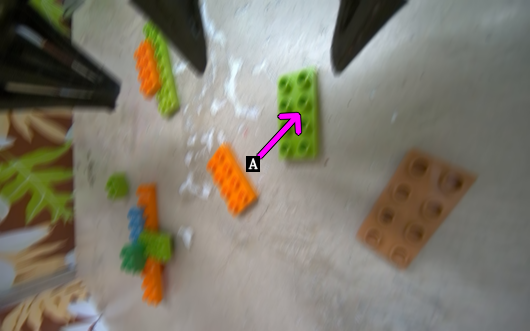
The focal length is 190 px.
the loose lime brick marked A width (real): 3 cm
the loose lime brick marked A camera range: 15 cm
